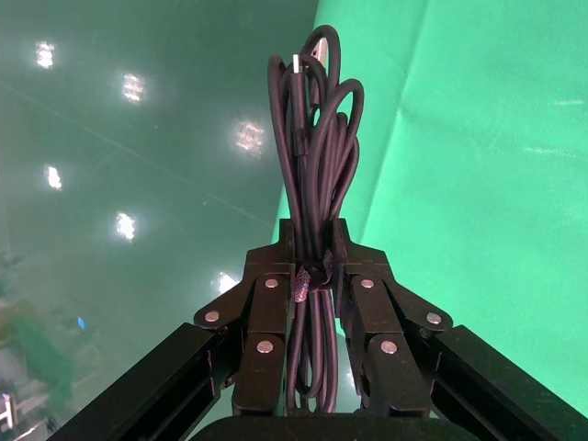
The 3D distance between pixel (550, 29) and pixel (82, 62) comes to 65 centimetres.
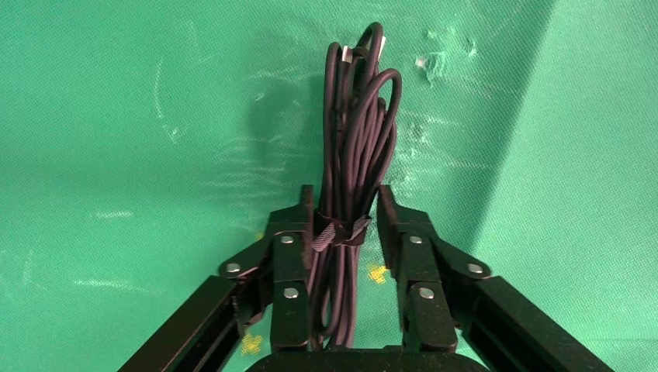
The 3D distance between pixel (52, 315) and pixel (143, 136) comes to 12 centimetres.
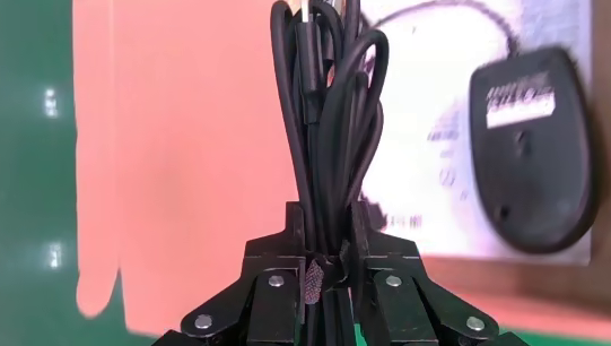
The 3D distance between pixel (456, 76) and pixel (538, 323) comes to 14 centimetres.
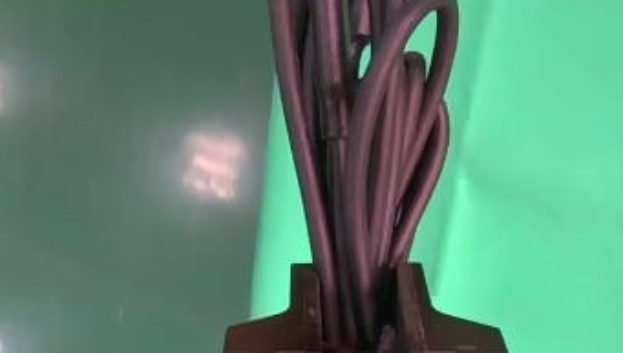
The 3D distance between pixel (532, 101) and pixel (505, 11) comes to 4 centimetres.
